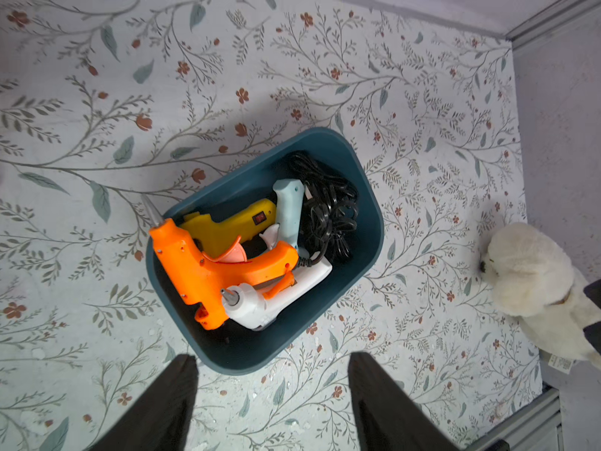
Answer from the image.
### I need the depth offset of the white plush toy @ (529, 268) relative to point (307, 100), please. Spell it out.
ten centimetres

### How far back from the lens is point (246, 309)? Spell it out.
twenty-one centimetres

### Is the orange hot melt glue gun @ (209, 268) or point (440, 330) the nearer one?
the orange hot melt glue gun @ (209, 268)

